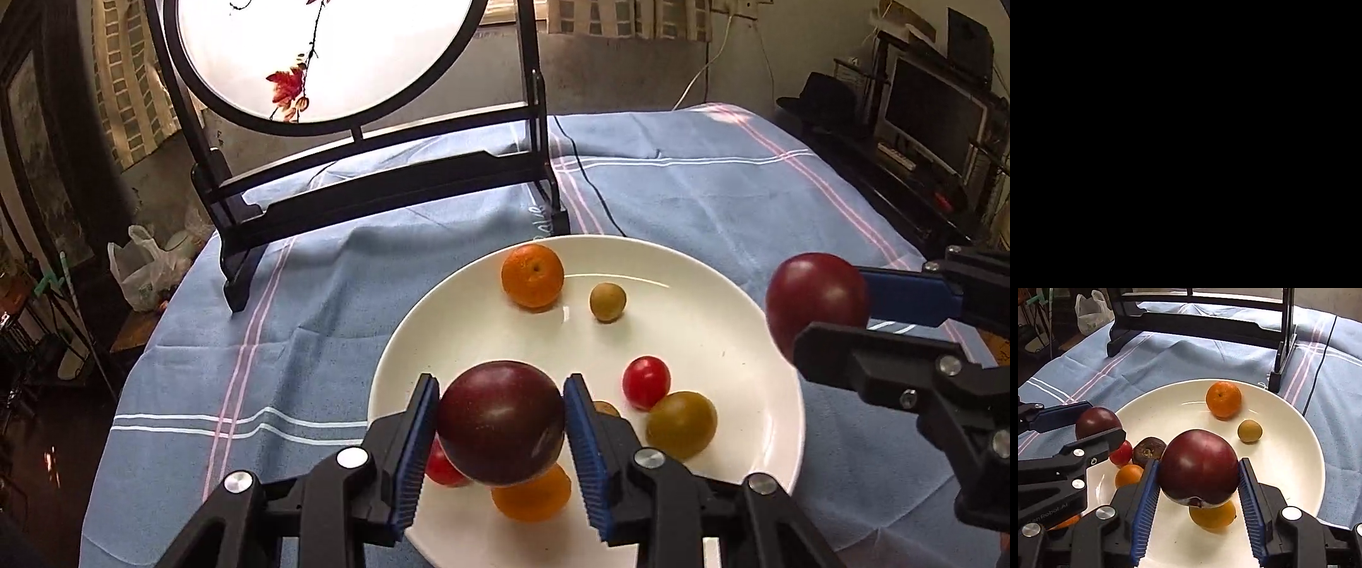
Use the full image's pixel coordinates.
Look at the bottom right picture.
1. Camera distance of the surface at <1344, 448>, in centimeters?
Close to 26.5 cm.
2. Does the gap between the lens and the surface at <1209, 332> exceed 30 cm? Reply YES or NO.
YES
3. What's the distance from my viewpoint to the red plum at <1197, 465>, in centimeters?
Roughly 11.1 cm.
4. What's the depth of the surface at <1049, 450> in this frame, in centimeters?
It's about 32.4 cm away.
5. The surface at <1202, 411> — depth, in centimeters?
Around 33.4 cm.
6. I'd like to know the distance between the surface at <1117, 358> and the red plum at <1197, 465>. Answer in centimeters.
About 42.2 cm.
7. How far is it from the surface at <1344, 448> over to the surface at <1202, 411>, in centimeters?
That's roughly 18.8 cm.
